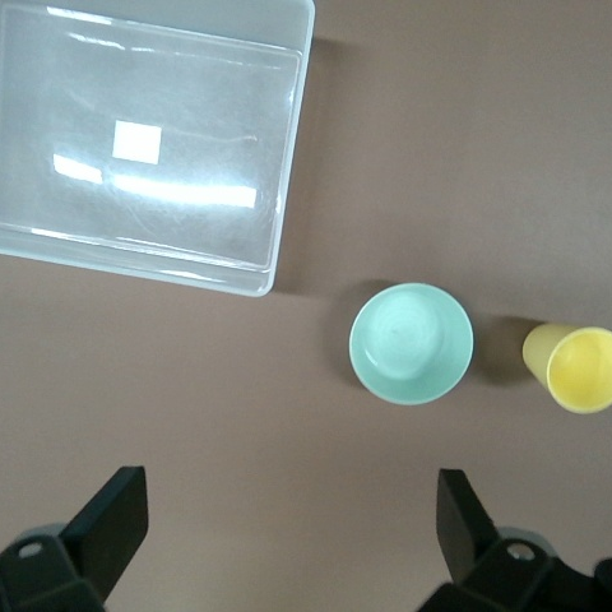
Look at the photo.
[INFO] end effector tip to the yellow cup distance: 42.6 cm
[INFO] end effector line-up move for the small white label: left: 17.4 cm and up: 20.2 cm
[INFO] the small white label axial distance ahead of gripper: 33.6 cm
